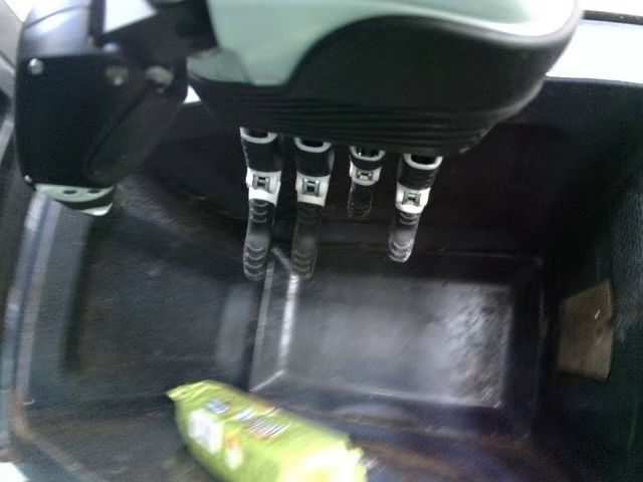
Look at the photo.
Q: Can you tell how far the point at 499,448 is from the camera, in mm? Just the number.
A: 263
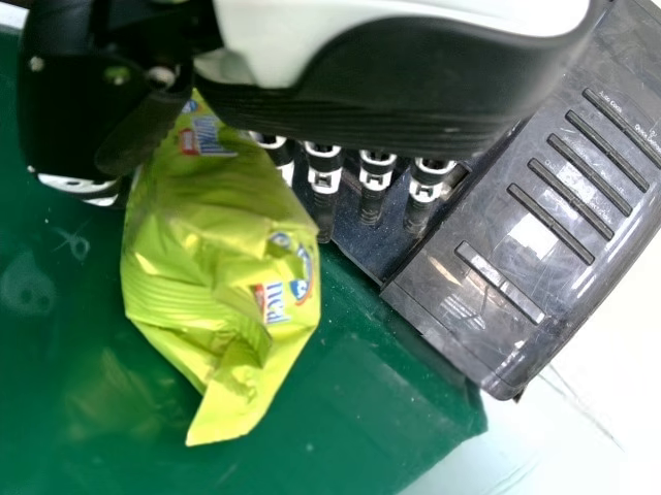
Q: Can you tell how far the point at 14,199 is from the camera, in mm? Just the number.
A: 94
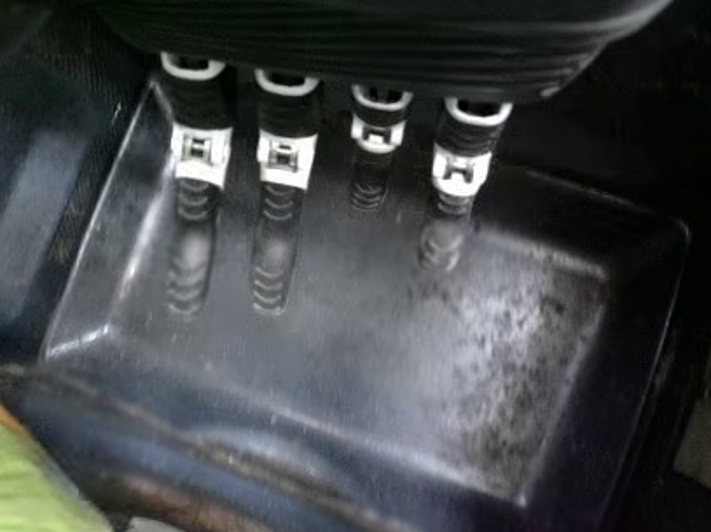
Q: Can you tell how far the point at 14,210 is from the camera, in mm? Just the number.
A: 289
